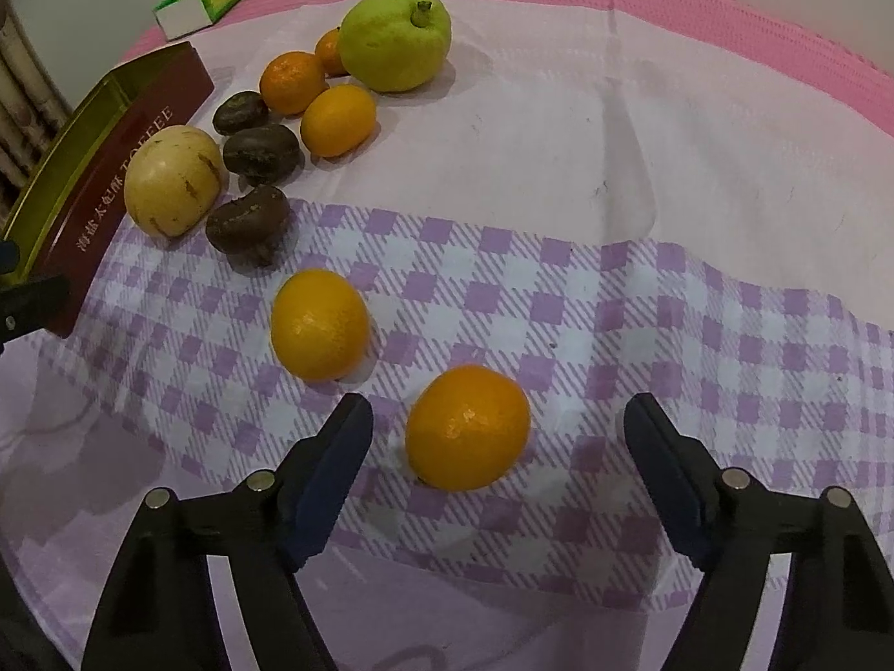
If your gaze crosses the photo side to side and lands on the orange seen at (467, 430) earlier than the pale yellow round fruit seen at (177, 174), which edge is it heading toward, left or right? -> left
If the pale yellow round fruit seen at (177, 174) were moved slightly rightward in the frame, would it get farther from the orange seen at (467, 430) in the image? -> no
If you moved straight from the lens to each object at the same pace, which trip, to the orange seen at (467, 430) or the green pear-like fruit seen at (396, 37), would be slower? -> the green pear-like fruit
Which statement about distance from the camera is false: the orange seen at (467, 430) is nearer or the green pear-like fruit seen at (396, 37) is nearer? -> the green pear-like fruit is nearer
